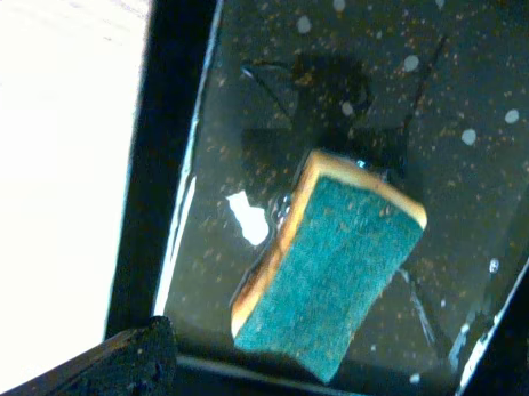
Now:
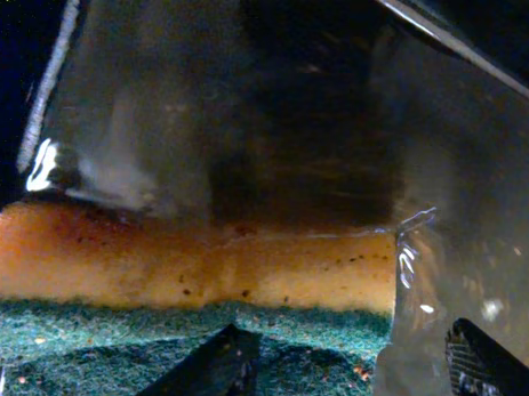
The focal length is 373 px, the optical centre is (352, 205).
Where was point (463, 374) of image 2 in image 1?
on the gripper
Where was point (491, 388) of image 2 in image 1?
on the gripper
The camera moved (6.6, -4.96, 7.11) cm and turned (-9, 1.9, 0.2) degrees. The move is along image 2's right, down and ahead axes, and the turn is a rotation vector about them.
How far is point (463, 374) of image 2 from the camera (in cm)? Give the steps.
Match in image 1: it moves with the camera, so can't triangulate
Estimated depth ~ 8.5 cm
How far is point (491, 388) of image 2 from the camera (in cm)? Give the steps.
Match in image 1: it moves with the camera, so can't triangulate
Estimated depth ~ 7.0 cm
